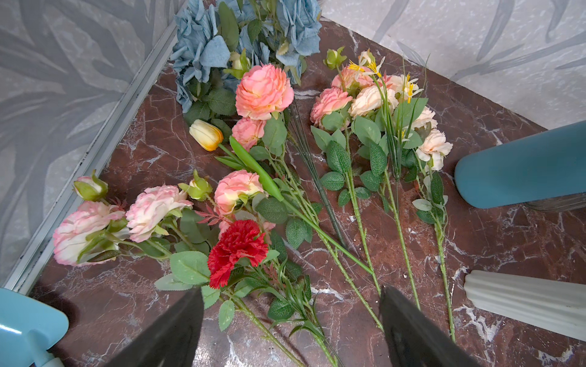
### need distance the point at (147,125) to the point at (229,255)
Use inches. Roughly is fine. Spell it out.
nine inches

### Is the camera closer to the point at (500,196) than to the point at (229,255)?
no

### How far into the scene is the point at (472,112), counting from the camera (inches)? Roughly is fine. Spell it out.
eighteen inches

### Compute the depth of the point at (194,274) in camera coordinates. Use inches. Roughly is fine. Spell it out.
nine inches

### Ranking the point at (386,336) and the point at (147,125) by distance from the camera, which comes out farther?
the point at (147,125)

